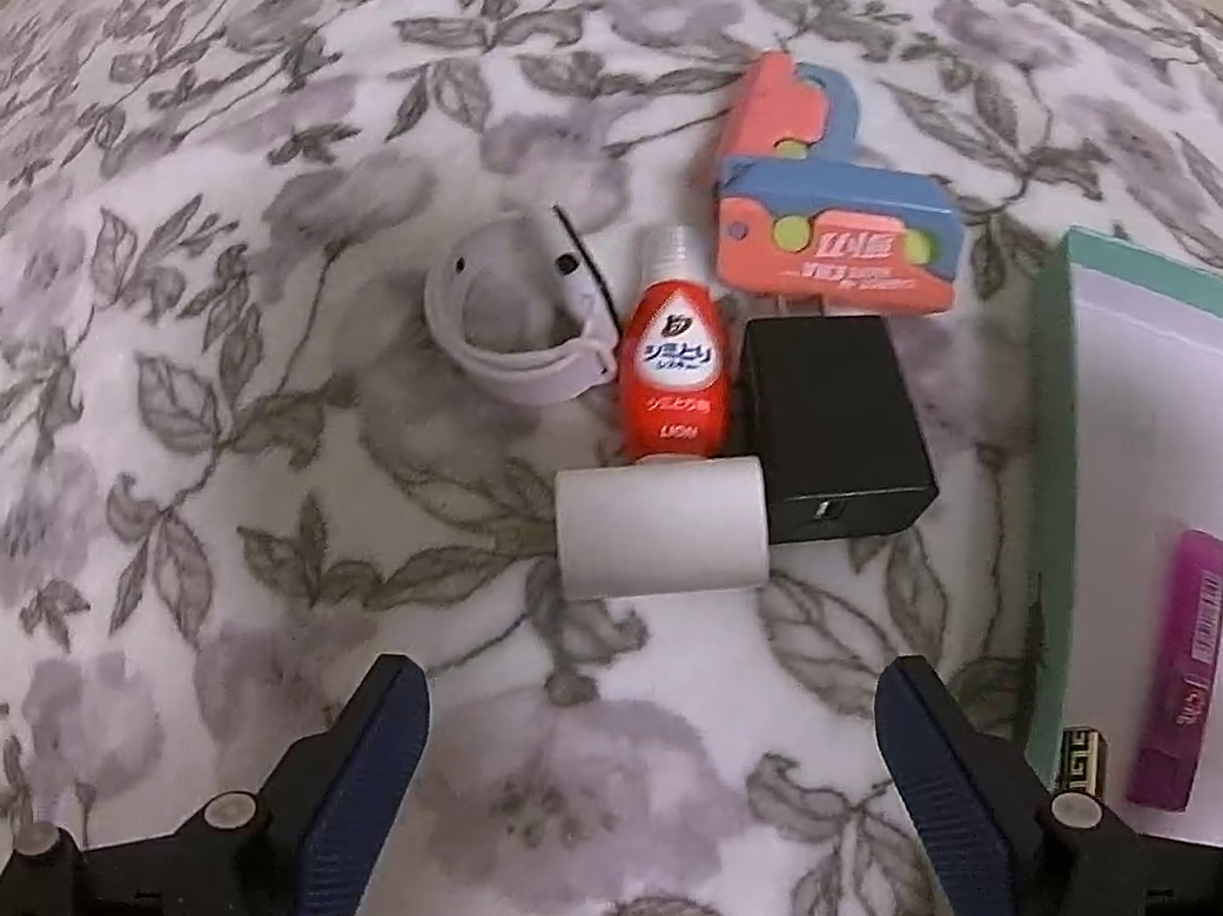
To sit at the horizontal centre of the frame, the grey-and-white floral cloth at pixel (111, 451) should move right.
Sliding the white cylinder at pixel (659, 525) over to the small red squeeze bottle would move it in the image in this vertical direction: up.
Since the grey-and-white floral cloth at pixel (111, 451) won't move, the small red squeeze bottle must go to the left in the image to meet it.
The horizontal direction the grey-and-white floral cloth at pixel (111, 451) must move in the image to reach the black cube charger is right.
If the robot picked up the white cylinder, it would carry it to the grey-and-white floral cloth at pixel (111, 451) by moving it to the left in the frame.
